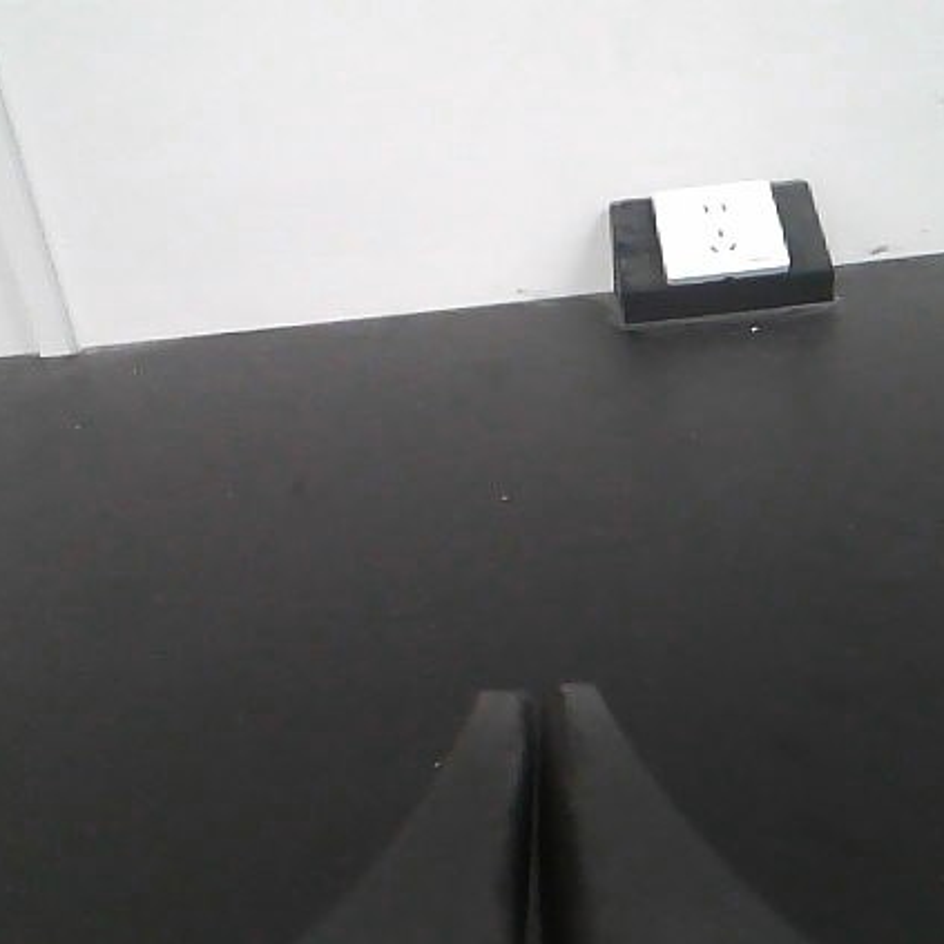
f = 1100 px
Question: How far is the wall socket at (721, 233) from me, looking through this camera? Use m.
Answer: 0.782 m.

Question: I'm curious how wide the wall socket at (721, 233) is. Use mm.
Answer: 87 mm.

